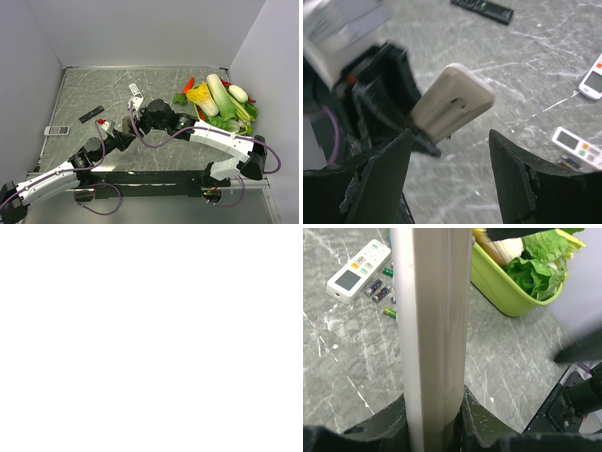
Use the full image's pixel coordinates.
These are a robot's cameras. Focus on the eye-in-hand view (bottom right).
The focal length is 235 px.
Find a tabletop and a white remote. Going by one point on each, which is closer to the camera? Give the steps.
Tabletop: pixel (309, 365), depth ≈ 26.3 cm
White remote: pixel (359, 270), depth ≈ 34.7 cm
Comparison: 26.3 < 34.7
Closer: tabletop
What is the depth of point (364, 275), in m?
0.35
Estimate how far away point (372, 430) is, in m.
0.07
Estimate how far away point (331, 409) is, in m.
0.25
